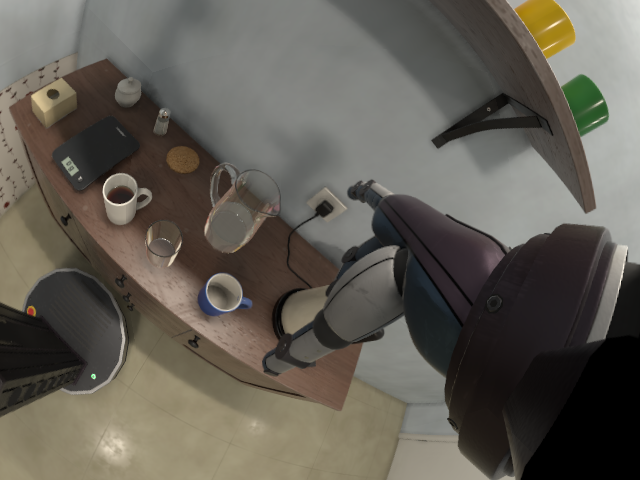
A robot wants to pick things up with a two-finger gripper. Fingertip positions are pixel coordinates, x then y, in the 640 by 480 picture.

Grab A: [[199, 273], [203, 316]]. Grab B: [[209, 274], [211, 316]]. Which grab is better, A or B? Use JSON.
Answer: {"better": "B", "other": "slips"}

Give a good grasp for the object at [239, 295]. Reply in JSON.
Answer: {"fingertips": [[201, 284], [223, 316]]}

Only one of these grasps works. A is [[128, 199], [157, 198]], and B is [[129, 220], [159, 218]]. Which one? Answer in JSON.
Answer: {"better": "A", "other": "misses"}

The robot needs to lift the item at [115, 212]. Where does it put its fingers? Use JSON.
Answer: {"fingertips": [[129, 192], [136, 218]]}

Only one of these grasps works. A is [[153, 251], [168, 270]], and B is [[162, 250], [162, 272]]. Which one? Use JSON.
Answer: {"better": "B", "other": "finger_hits_object"}

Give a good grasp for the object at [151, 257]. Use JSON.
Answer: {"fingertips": [[142, 251], [175, 265]]}

